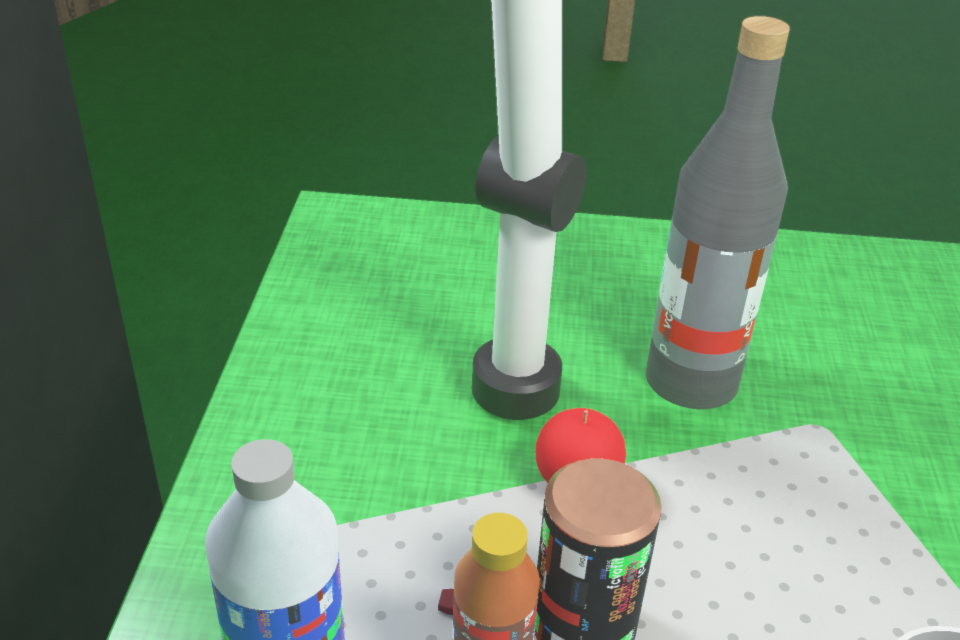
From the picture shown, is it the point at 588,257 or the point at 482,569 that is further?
the point at 588,257

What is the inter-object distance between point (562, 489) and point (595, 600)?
0.219 feet

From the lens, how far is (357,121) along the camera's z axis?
2907 mm

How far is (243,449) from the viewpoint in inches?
21.24

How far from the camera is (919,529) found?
0.76 m

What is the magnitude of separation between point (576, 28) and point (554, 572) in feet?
10.01

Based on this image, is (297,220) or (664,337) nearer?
(664,337)

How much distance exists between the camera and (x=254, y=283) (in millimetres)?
2313

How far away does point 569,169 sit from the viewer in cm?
70.9

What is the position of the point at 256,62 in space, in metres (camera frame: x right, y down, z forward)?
(-0.660, -0.761, 3.173)

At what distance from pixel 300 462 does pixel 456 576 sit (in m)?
0.22

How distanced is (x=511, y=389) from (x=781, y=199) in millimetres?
239

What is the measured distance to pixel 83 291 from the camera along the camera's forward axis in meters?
1.11

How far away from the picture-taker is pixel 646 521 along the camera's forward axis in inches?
23.31

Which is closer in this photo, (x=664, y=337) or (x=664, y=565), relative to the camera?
(x=664, y=565)

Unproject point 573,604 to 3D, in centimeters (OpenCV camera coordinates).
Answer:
(5.4, 16.4, 61.9)

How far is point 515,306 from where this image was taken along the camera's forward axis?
777 mm

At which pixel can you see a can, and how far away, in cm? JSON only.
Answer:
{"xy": [595, 551], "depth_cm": 58.7}
